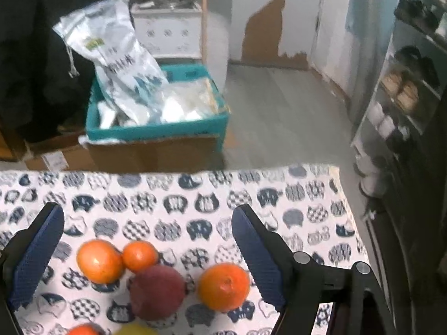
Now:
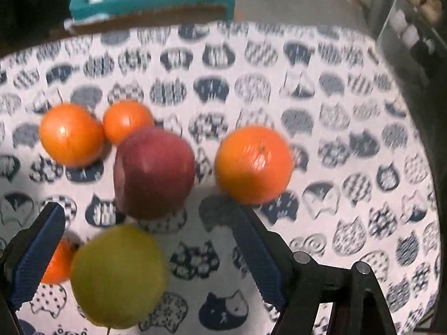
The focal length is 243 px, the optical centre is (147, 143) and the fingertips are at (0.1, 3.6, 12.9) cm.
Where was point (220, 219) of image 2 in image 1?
[199, 320]
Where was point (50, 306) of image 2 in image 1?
out of view
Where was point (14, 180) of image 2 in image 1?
[49, 283]
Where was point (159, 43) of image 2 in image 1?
[163, 189]
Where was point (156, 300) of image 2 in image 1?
out of view
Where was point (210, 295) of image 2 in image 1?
out of view
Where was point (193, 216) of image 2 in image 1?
[181, 317]
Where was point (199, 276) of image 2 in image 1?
out of view
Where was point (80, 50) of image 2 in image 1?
[100, 186]
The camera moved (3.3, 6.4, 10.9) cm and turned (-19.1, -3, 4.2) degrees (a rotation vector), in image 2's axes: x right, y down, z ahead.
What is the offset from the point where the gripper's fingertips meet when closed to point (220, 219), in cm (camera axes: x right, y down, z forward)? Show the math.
Match in image 1: (199, 320)
Lens distortion: too large to triangulate
Estimated depth ≈ 19.7 cm
Right of the camera ≈ 6.3 cm
Down from the camera ≈ 6.6 cm
From the fingertips = (right, down, depth) − fingertips = (6.3, 6.6, 19.7) − (0.1, 3.6, 12.9) = (6.2, 3.0, 6.8) cm
Would the fingertips close on that exact spot? no
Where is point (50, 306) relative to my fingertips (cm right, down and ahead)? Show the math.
Match in image 1: out of view, so can't triangulate
Estimated depth ≈ 16.8 cm
Right of the camera ≈ -8.7 cm
Down from the camera ≈ 14.6 cm
From the fingertips = (right, down, depth) − fingertips = (-8.7, 14.6, 16.8) − (0.1, 3.6, 12.9) = (-8.8, 11.0, 3.9) cm
Would the fingertips close on that exact spot? no
